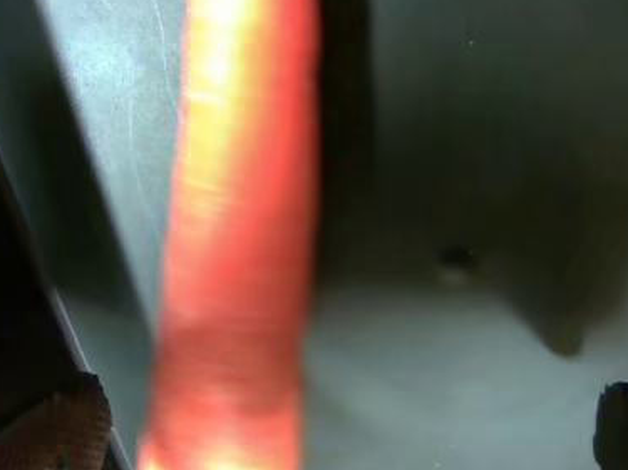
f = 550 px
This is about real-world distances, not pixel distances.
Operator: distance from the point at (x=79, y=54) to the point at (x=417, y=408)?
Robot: roughly 4 in
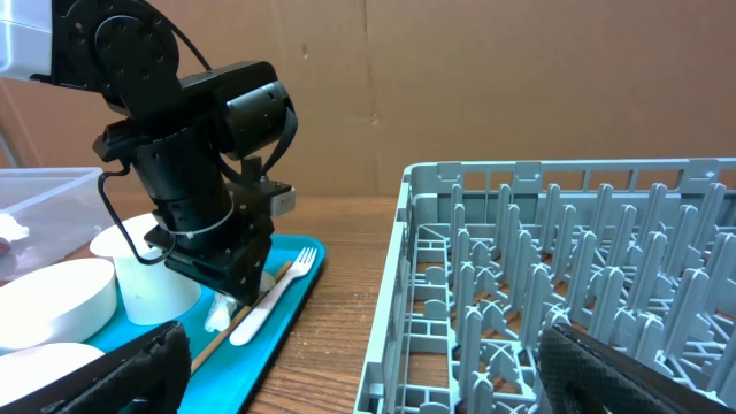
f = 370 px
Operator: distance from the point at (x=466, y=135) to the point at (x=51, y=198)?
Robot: roughly 23 in
